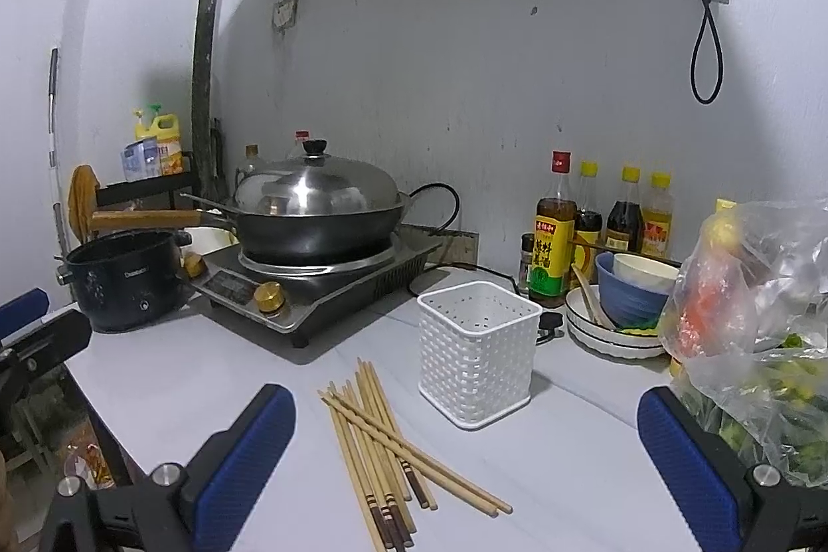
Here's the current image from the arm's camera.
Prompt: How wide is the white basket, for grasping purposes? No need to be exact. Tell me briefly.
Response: About 119 mm.

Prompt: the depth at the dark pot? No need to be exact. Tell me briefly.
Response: 480 mm or so.

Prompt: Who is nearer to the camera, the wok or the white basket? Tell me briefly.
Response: The white basket, by the look of it.

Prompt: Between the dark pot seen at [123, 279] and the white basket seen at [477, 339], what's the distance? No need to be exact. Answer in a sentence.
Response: The distance is about 567 mm.

